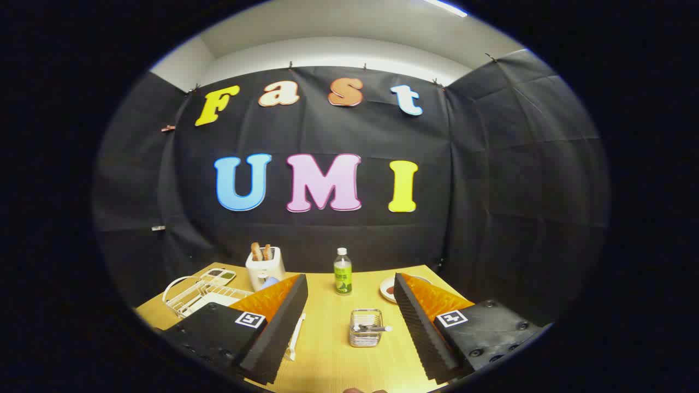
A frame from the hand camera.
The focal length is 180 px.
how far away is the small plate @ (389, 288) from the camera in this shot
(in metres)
0.595 metres.
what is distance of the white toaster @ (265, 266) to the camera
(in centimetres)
49.3 centimetres.
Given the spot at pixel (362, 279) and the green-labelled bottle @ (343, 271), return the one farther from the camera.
The spot at pixel (362, 279).
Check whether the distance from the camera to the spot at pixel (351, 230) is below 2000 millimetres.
Yes.
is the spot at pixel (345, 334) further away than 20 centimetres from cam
Yes.
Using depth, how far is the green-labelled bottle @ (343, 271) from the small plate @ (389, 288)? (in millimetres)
206 millimetres.
